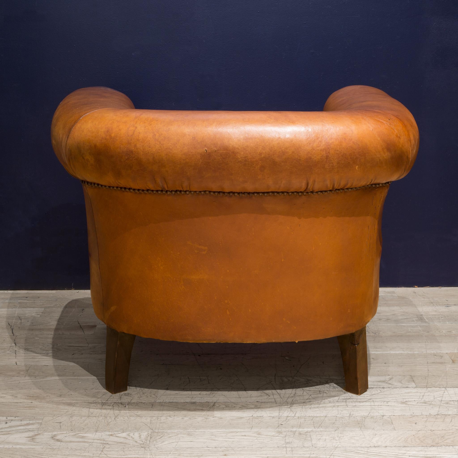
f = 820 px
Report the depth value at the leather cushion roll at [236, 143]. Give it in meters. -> 1.81 meters.
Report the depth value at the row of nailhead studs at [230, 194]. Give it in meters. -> 1.89 meters.
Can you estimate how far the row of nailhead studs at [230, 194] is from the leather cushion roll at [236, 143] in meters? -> 0.14 meters.
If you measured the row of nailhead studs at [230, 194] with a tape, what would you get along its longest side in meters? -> 0.72 meters.
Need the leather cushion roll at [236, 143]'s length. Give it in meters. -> 0.82 meters.
